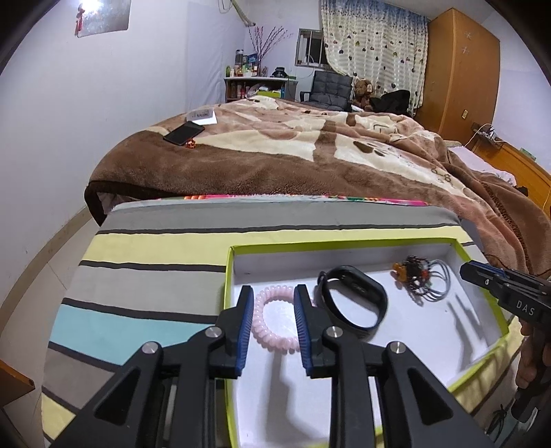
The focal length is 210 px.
- the striped cushion located at 155,276 rearward offset from pixel 129,321: 4cm
- viewer distance to the black wristband located at 355,296: 17cm
- pixel 129,321 / the black wristband located at 355,296 distance: 20cm
- the brown blanket located at 276,162 z distance from camera: 48cm
